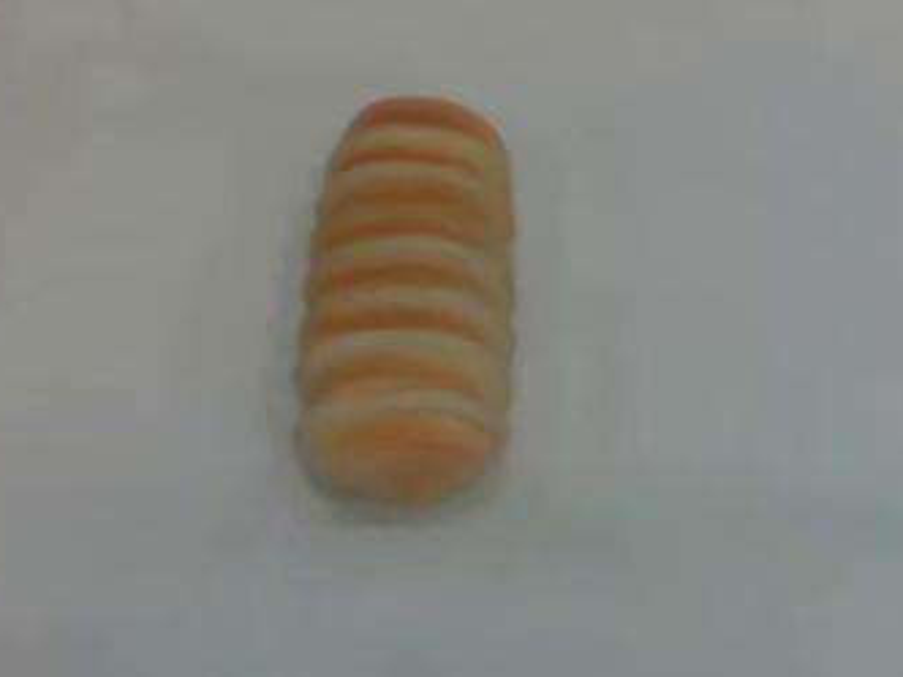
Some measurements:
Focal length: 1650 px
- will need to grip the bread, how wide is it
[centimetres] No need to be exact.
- 6cm.
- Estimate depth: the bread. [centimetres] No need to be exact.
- 48cm.
